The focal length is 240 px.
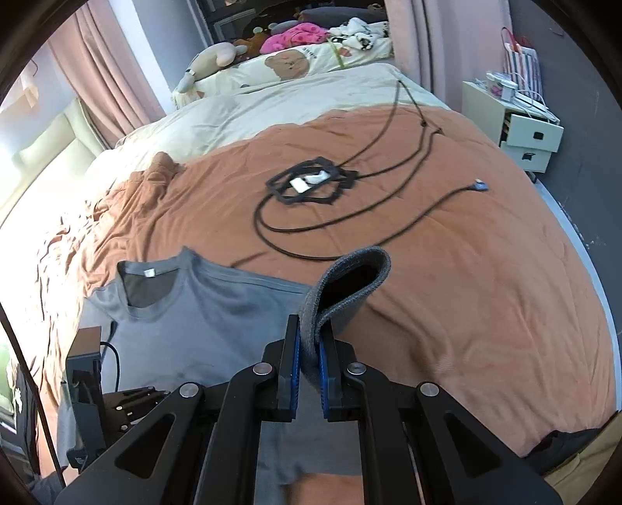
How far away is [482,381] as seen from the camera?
0.678ft

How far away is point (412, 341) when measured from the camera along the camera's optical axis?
26.3 cm

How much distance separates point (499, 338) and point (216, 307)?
395mm

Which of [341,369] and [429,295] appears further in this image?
[429,295]

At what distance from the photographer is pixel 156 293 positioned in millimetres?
390

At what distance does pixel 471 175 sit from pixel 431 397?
46.8 cm

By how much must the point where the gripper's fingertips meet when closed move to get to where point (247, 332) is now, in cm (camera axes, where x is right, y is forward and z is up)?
(-8.4, 18.9, -5.8)

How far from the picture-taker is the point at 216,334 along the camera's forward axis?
329 mm

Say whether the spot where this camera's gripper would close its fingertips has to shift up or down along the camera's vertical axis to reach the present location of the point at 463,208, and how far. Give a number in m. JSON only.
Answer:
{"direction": "up", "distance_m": 0.123}

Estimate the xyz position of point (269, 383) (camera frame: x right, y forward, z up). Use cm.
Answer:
(-1.3, 7.2, -3.9)

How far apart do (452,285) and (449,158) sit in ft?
0.99

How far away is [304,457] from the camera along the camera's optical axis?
0.672ft

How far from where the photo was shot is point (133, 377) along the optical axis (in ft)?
0.99

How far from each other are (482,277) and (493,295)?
28mm

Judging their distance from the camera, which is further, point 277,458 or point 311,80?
point 311,80

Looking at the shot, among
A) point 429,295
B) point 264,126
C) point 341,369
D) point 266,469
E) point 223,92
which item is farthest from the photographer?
point 223,92

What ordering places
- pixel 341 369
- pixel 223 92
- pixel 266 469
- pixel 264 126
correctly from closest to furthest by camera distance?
pixel 341 369
pixel 266 469
pixel 264 126
pixel 223 92

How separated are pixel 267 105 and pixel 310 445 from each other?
1.11 meters

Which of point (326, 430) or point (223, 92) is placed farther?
point (223, 92)

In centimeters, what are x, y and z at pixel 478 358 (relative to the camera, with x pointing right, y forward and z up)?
(19.8, 22.3, -11.2)

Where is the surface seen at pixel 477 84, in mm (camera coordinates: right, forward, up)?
(829, 755, 877)

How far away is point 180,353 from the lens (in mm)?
321

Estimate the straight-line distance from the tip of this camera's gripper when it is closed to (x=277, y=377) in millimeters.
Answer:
55

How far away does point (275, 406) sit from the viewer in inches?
2.53

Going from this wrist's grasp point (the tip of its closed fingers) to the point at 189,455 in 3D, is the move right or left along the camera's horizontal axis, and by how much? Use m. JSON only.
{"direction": "left", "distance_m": 0.032}

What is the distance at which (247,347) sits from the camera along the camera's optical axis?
305 millimetres

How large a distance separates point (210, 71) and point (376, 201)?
122.1 centimetres
